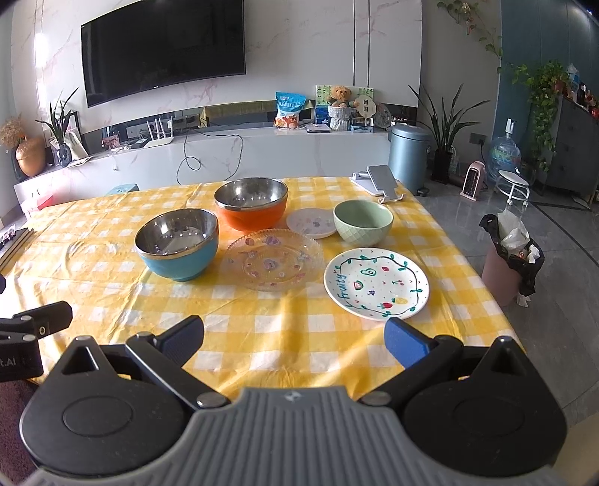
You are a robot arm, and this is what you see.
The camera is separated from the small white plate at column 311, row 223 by 19.7in.
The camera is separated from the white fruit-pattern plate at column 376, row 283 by 14.5in.
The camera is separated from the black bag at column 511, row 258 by 26.6in.
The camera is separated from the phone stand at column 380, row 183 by 22.8in.
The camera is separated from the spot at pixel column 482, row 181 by 58.1in.
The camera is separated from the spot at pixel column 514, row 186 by 58.0in.
